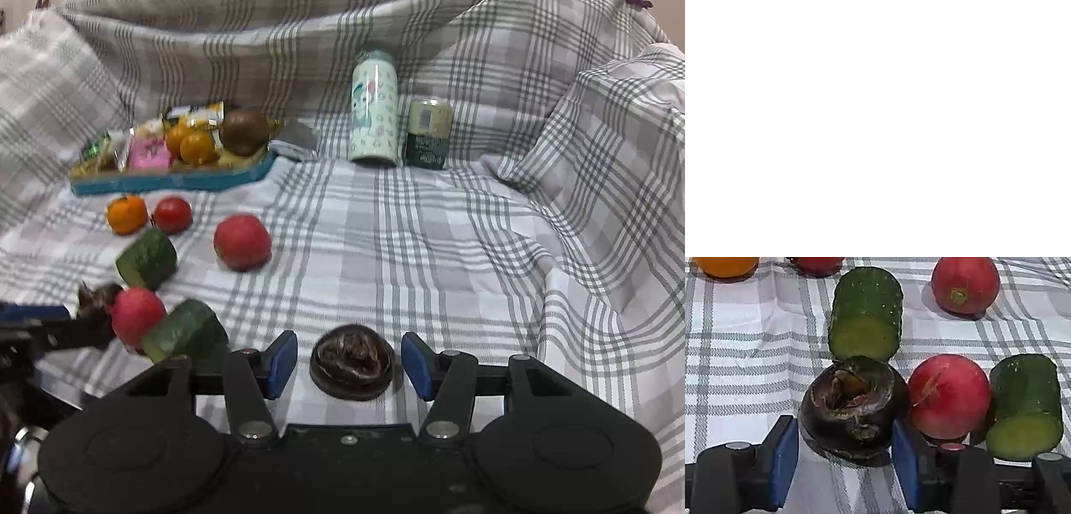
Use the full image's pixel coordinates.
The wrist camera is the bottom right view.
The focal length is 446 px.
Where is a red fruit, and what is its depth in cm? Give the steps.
Position in the image: (965, 281)
Endpoints: (936, 265), (996, 299)
Span in pixels = sqrt((996 - 936)^2 + (299 - 265)^2) = 69 px
Actual span: about 4.1 cm
Depth = focal length * actual span / span in pixels = 446 * 4.1 / 69 = 26.5 cm
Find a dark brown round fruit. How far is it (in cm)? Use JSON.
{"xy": [854, 407], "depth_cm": 17.0}
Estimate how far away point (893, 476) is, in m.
0.176
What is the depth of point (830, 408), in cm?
17.2
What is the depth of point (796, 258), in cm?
26.1
